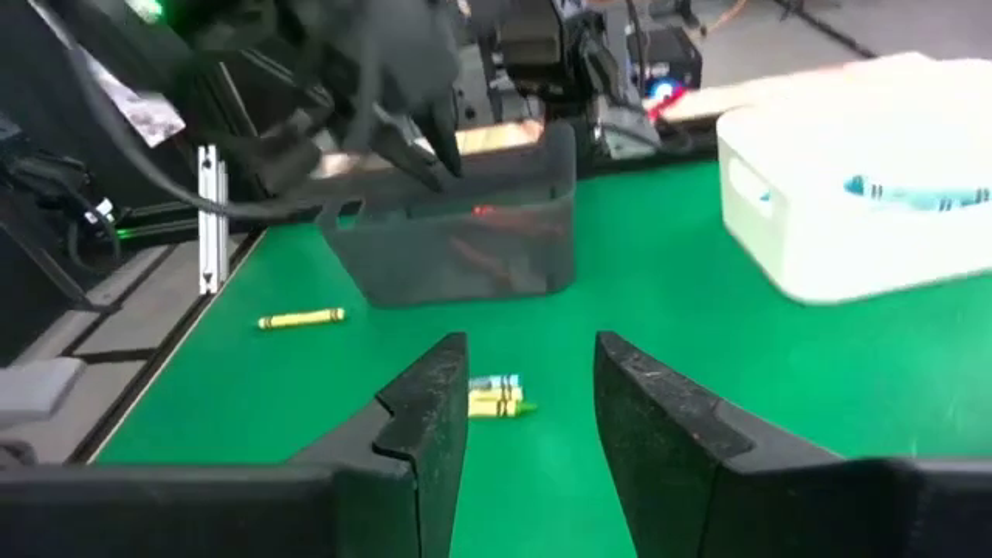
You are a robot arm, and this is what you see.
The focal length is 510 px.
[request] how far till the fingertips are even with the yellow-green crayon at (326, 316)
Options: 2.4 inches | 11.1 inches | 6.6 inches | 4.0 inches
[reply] 11.1 inches
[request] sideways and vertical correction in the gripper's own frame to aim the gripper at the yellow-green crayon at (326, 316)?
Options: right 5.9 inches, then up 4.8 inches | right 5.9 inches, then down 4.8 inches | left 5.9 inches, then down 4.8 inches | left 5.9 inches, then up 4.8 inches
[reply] left 5.9 inches, then down 4.8 inches
